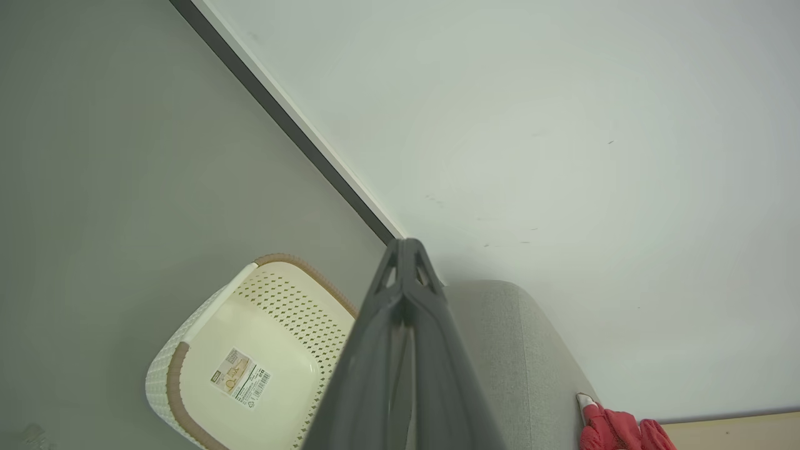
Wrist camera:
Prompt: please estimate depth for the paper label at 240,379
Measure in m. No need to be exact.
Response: 0.47m

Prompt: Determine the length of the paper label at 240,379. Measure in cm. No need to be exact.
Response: 8cm

